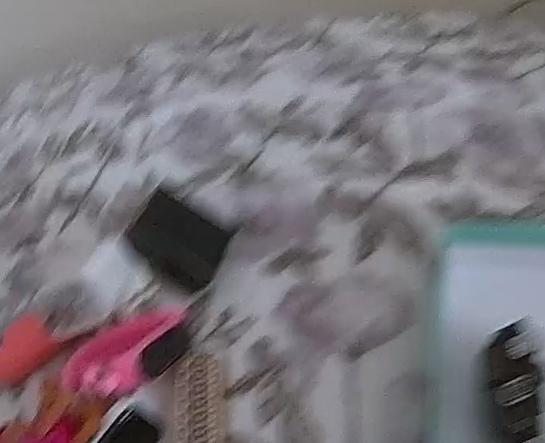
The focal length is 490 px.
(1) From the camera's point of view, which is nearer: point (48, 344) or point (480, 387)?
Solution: point (480, 387)
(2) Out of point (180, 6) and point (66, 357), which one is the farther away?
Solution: point (180, 6)
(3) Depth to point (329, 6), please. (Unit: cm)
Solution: 49.5 cm
